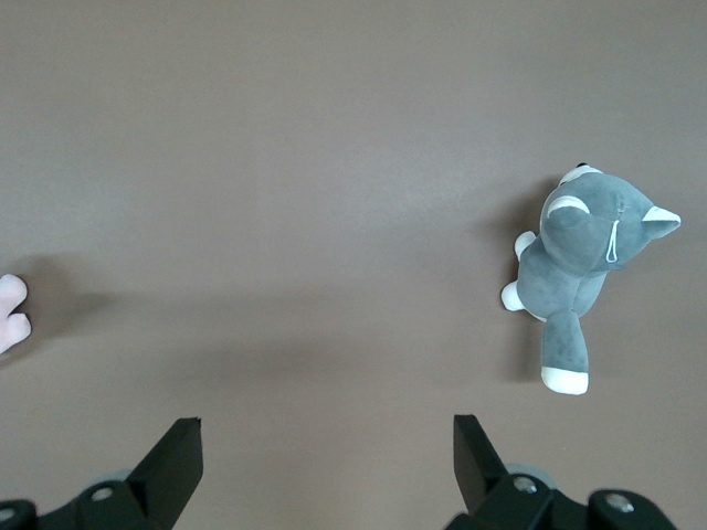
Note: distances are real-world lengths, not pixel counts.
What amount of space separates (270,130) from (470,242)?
316 millimetres

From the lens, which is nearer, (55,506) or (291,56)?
(291,56)

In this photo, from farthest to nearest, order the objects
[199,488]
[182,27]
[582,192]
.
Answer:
[199,488] > [182,27] > [582,192]

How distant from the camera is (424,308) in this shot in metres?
0.607

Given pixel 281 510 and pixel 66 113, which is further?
pixel 281 510

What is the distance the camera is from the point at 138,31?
572 mm

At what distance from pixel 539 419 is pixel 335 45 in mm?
602

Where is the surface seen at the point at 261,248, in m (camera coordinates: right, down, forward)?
(-0.133, -0.025, 0.597)

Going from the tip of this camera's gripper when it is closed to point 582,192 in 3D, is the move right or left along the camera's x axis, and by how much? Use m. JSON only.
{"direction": "right", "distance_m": 0.253}

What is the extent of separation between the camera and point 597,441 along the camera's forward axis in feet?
2.045

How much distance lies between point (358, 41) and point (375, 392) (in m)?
0.489

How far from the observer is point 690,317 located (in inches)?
23.93

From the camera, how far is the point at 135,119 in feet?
1.906

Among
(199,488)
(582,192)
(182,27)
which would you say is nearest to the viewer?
(582,192)

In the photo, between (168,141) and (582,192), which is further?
(168,141)

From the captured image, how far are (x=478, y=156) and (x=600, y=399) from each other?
394mm

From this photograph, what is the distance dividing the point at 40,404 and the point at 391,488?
52.7 cm

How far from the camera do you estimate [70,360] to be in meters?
0.609

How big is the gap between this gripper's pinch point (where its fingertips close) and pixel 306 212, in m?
0.454

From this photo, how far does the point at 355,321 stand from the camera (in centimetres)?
60.8

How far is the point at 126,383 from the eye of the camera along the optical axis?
0.612 m

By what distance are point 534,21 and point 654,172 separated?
26.7 cm

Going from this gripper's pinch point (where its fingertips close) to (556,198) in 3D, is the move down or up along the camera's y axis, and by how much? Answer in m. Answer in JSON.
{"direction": "up", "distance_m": 0.135}

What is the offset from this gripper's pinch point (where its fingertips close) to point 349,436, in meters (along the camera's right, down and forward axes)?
(0.001, 0.188, 0.458)

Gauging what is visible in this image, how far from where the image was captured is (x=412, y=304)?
1.990 feet

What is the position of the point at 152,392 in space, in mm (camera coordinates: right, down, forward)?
(-294, 182, 614)

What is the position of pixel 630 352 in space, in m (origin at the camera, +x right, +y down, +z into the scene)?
(0.396, 0.124, 0.612)
